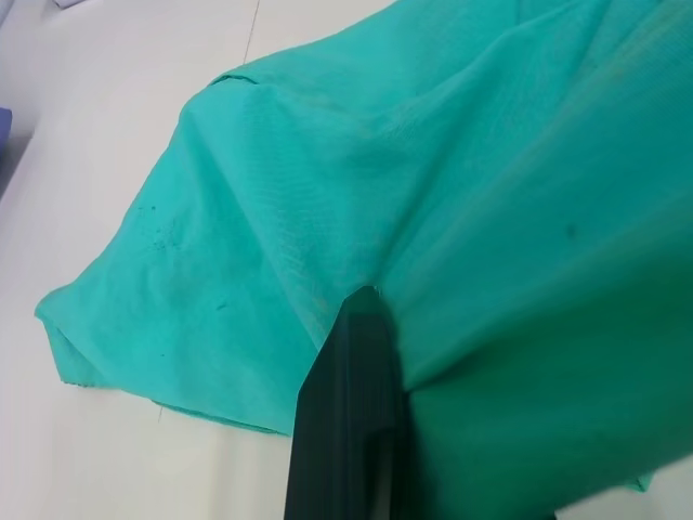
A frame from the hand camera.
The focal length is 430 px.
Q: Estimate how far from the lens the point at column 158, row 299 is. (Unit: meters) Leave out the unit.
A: 0.147
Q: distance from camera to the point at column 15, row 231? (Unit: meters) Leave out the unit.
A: 0.315
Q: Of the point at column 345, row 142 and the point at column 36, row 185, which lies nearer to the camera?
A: point at column 345, row 142
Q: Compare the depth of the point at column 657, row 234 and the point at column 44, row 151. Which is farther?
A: point at column 44, row 151
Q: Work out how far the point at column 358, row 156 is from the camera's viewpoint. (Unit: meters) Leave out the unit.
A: 0.103
